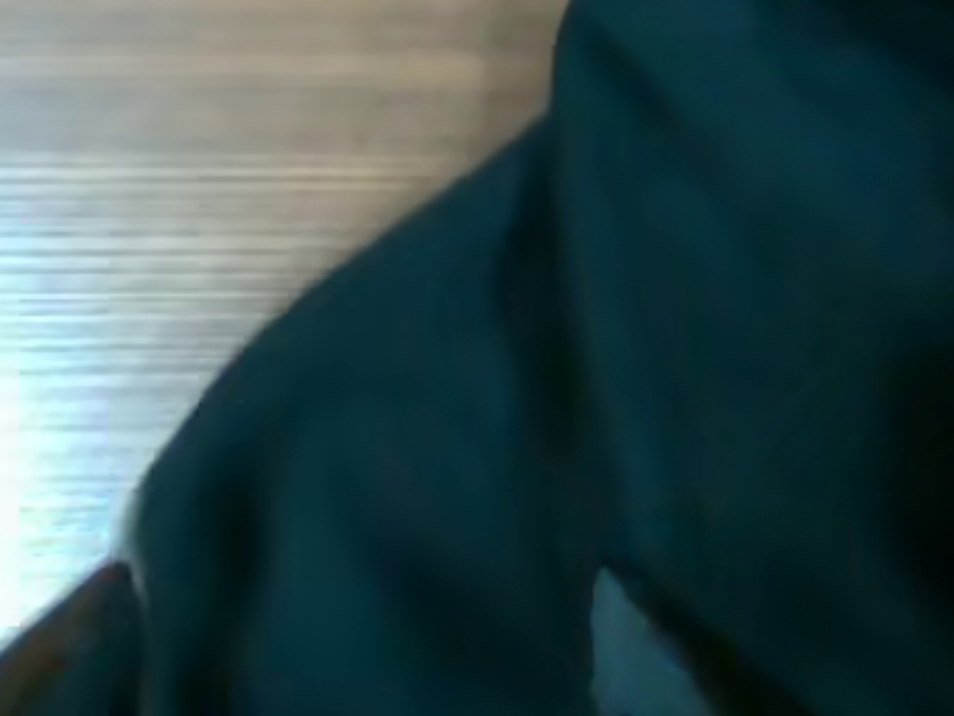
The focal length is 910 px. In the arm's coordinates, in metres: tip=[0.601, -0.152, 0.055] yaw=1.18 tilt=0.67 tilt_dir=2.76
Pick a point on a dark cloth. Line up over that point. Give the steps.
Dark cloth: at (804, 353)
Where the gripper would land: (374, 557)
Gap right in the image ~ 0.073 m
Gap up in the image ~ 0.035 m
Image right, in the arm's axes = (cos(yaw), sin(yaw)) = (cos(1.18), sin(1.18)) = (0.381, 0.925)
Image up, in the arm's axes = (-sin(yaw), cos(yaw)) = (-0.925, 0.381)
Move = gap right * image right + gap up * image up = 0.073 * (0.381, 0.925) + 0.035 * (-0.925, 0.381) = (-0.005, 0.081) m
Goal = tip + move = (0.601, -0.152) + (-0.005, 0.081) = (0.596, -0.071) m
Length of the move = sqrt((-0.005)**2 + 0.081**2) = 0.081 m
Lined up before moving (within 0.02 m)? 0.081 >= 0.02, so no
